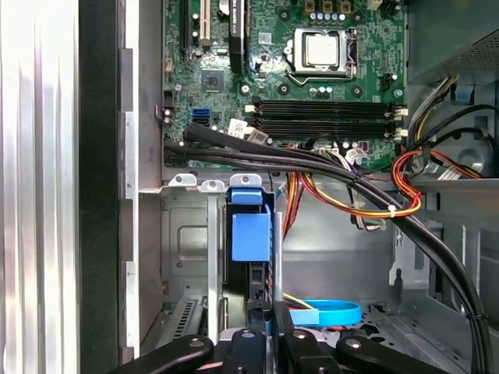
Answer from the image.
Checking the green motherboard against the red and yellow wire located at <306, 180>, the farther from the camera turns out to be the green motherboard.
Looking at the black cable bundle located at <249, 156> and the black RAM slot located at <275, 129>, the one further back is the black RAM slot.
